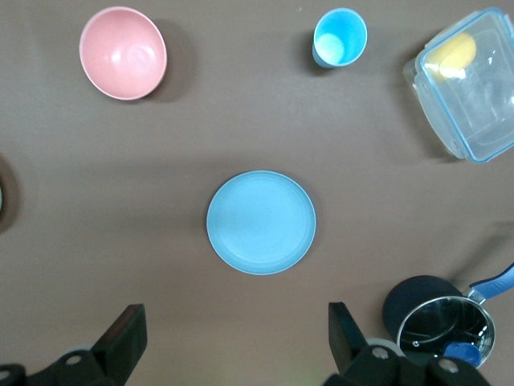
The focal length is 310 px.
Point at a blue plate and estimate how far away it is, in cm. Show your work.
Position in the image: (261, 216)
Edges: (206, 222), (315, 222)
Size in the image = 315 - 206 = 109 px
Real size ≈ 20.5 cm
Depth = focal length · real size / size in the image = 310 · 20.5 / 109 = 58.3 cm
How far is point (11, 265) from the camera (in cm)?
62.9
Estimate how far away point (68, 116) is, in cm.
56.5
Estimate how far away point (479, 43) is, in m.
0.484
